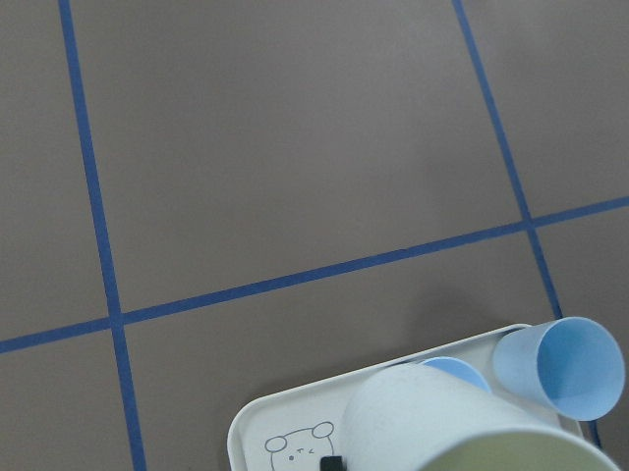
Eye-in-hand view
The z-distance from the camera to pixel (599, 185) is 482 millimetres.
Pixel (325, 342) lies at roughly 407 millimetres from the camera.
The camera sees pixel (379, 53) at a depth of 477 millimetres.
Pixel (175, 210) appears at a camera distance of 413 millimetres.
